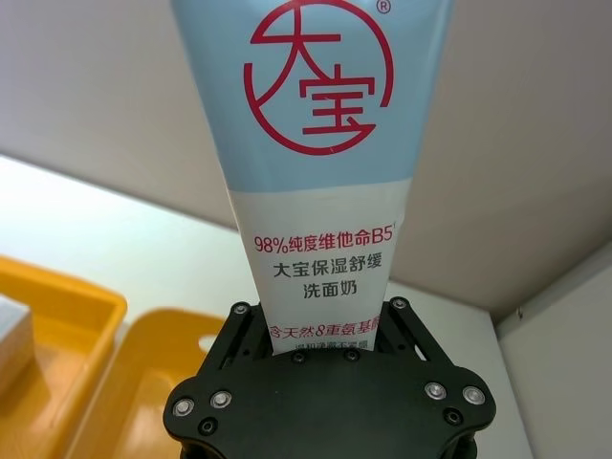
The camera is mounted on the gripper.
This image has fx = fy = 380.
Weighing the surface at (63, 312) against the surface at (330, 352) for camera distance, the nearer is the surface at (330, 352).
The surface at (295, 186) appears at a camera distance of 9.2 centimeters.
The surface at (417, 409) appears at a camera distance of 10.3 centimeters.
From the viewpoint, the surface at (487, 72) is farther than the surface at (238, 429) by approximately 27.5 centimeters.
